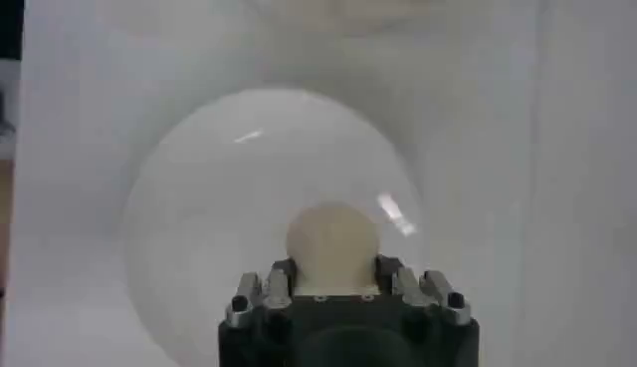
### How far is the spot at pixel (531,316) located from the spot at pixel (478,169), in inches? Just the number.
8.6

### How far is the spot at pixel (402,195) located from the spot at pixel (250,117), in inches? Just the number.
7.5

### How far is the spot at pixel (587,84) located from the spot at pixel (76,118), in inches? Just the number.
25.4

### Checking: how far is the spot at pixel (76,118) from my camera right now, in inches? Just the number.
12.3

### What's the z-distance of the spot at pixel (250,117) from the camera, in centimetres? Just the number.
33.3

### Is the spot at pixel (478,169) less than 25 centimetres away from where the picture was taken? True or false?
False.

